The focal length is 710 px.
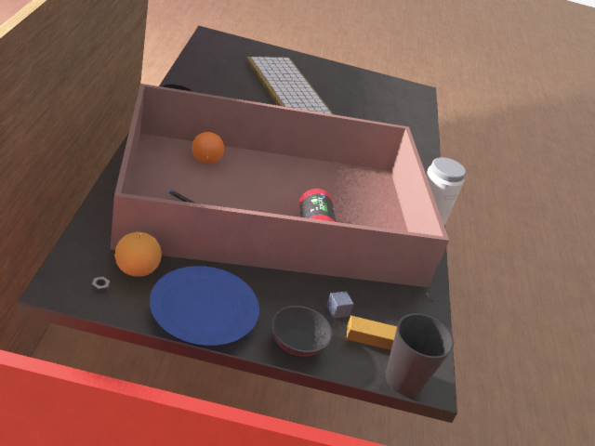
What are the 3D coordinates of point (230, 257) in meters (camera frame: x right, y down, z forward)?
(-0.123, 0.063, 1.291)

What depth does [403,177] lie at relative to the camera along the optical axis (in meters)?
1.567

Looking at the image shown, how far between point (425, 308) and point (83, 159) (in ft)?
3.254

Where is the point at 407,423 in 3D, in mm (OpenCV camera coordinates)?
(297, 540, 1913)

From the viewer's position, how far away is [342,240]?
50.46 inches

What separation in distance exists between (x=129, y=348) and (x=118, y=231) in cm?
75.5

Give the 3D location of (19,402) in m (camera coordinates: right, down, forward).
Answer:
(-0.361, 0.234, 0.923)

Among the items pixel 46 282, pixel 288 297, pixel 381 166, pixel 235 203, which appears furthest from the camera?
pixel 381 166

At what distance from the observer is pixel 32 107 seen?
1.398 meters

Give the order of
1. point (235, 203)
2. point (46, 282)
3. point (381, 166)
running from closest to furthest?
point (46, 282)
point (235, 203)
point (381, 166)

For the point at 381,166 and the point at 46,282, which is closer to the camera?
the point at 46,282

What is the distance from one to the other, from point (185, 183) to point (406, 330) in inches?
22.46

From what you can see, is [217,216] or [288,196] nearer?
[217,216]

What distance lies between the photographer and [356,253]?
4.276 ft

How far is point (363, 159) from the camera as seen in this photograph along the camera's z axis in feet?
5.398

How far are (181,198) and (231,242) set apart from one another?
0.635 feet

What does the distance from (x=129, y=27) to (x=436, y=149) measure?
2.936ft

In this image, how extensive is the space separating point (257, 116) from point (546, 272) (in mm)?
1492

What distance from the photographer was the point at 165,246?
126.5 cm

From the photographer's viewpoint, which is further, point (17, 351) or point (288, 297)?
point (17, 351)

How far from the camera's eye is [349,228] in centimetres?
126.5

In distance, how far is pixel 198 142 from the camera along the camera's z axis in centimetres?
148.6

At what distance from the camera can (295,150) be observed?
161.9 centimetres
